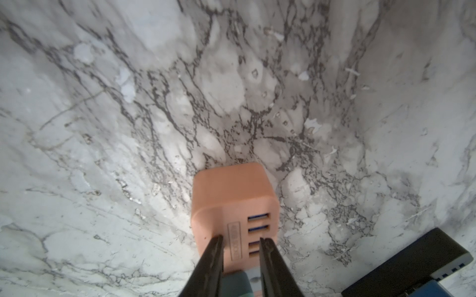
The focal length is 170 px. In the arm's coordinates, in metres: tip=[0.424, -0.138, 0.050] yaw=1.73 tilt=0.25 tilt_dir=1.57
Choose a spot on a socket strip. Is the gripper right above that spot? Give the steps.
Socket strip: pixel (231, 190)
Going straight down, the gripper lands at: (238, 239)
Offset right in the picture ≈ 0.000 m
Offset up in the picture ≈ 0.028 m
Picture right, in the arm's axes = (cos(yaw), sin(yaw)) = (cos(1.73), sin(1.73)) = (-0.159, 0.987)
Picture up, in the arm's axes = (-sin(yaw), cos(yaw)) = (-0.987, -0.159)
Move = offset right × picture right + offset up × picture up = 0.000 × (-0.159, 0.987) + 0.028 × (-0.987, -0.159) = (-0.028, -0.004) m
New position = tip + move = (0.424, -0.138) + (-0.028, -0.004) = (0.396, -0.142) m
Distance to move = √((-0.028)² + (-0.004)²) = 0.028 m
Lined up (within 0.02 m)? 0.028 ≥ 0.02, so no
